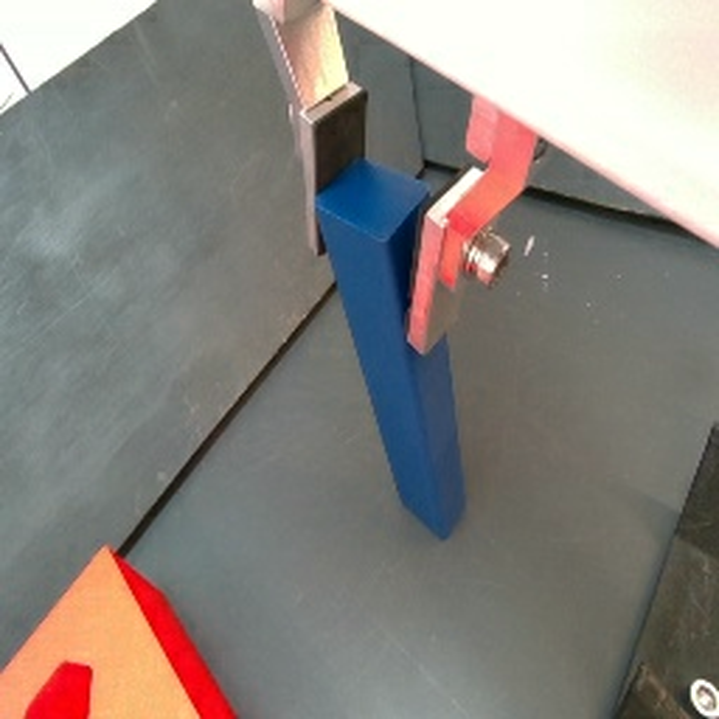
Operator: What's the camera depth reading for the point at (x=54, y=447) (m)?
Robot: 0.268 m
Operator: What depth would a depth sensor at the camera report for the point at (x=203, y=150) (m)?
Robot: 0.322 m
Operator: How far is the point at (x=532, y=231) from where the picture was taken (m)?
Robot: 0.321 m
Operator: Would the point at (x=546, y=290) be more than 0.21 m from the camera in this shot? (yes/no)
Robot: yes
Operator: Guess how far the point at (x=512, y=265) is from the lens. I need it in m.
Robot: 0.310 m
